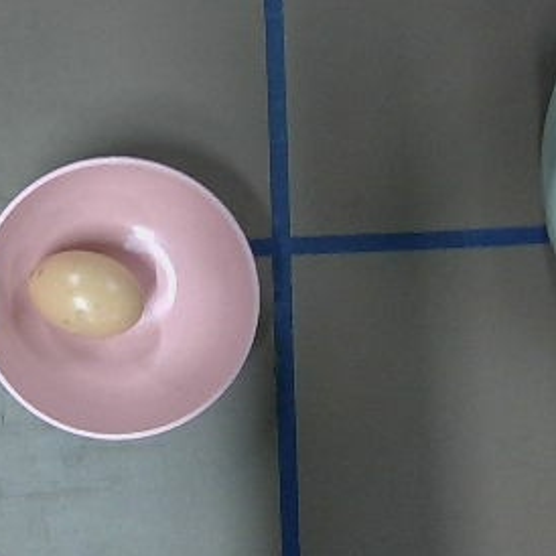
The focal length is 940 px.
Question: Suppose the brown egg located at 84,293 moved straight down the image without any sideways drift. Would it end up in the left half of the frame?
Answer: yes

Question: In a largest-first ranking, would it be wrong to place the small pink bowl located at 132,384 ahead of the brown egg located at 84,293?
Answer: no

Question: Suppose a robot must pull the small pink bowl located at 132,384, not push it, so it lines up with the image centre. Which side of the small pink bowl located at 132,384 should the gripper hold, left or right?
Answer: right

Question: Should the robot plan a narrower path for the brown egg located at 84,293 than for the small pink bowl located at 132,384?
Answer: yes

